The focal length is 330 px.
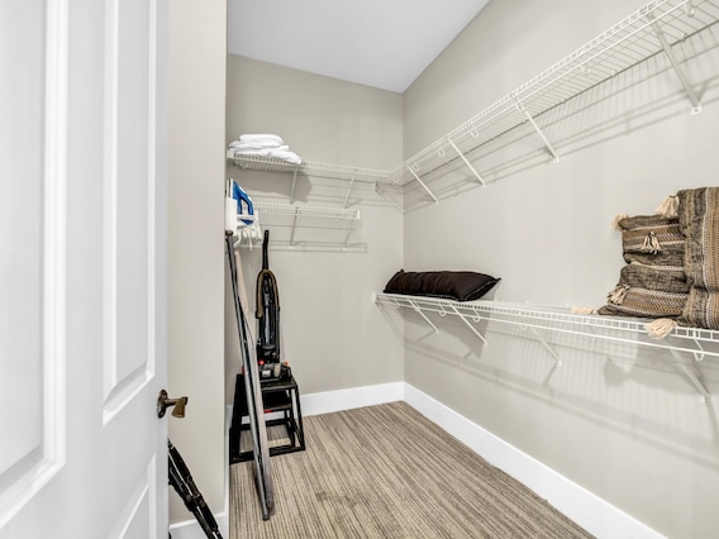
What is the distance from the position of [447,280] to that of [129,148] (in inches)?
65.6

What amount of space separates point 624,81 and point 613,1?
319 mm

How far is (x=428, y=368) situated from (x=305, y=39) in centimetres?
249

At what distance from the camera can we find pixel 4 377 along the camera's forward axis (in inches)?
11.9

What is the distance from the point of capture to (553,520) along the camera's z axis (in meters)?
1.47

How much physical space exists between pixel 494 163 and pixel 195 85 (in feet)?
5.21

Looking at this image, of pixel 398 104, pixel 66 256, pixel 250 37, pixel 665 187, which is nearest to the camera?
pixel 66 256

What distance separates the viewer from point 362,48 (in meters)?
2.33

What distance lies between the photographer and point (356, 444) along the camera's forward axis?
82.6 inches

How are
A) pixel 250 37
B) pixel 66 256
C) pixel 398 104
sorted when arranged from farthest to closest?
pixel 398 104, pixel 250 37, pixel 66 256

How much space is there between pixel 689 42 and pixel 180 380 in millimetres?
2234

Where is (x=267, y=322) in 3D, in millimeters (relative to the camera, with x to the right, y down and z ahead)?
(-632, 361, 2263)

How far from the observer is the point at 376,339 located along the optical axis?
2784 mm

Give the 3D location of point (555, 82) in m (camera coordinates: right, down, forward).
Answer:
(0.81, -0.78, 1.39)

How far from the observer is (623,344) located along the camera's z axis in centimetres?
133

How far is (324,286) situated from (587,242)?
1746 millimetres

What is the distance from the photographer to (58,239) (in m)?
0.38

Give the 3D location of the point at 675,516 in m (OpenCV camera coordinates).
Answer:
(1.10, 0.86, 1.18)

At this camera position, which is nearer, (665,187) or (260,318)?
(665,187)

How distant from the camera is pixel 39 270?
36cm

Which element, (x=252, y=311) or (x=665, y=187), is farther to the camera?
(x=252, y=311)

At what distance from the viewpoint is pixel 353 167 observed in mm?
2629
